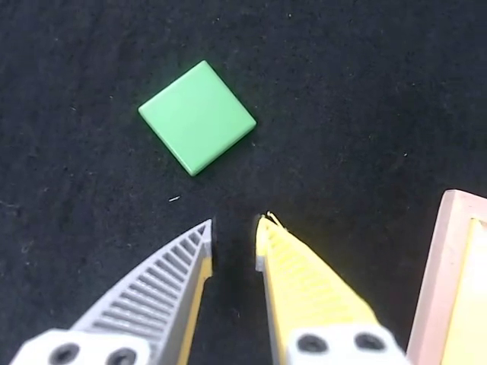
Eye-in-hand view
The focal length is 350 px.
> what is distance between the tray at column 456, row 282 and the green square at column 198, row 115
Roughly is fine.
13 centimetres or so.
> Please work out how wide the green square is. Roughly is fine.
Close to 3 centimetres.
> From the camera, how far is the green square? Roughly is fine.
Looks like 14 centimetres.
